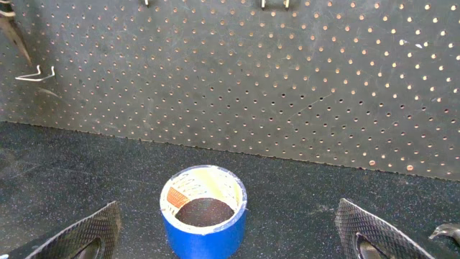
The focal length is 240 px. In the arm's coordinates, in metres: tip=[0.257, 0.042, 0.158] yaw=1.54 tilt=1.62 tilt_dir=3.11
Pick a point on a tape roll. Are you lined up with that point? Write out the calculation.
Tape roll: pixel (203, 211)
Going straight down, the gripper lands: below the image
Offset right in the image ~ -0.036 m
Offset up in the image ~ 0.116 m
Image right, in the arm's axes = (cos(yaw), sin(yaw)) = (cos(1.54), sin(1.54)) = (0.031, 1.000)
Image up, in the arm's axes = (-sin(yaw), cos(yaw)) = (-1.000, 0.031)
Move = offset right * image right + offset up * image up = -0.036 * (0.031, 1.000) + 0.116 * (-1.000, 0.031) = (-0.117, -0.032) m
New position = tip + move = (0.257, 0.042) + (-0.117, -0.032) = (0.140, 0.010) m
Distance to move = sqrt((-0.117)**2 + (-0.032)**2) = 0.121 m
Lined up (within 0.02 m)? 0.121 >= 0.02, so no
